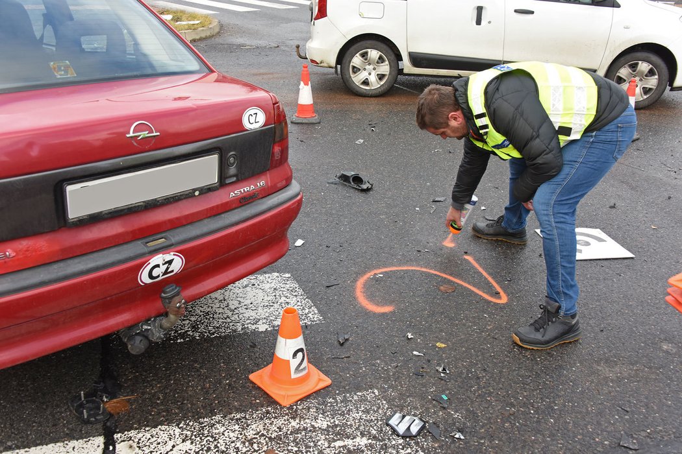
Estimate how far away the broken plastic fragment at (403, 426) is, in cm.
266.4
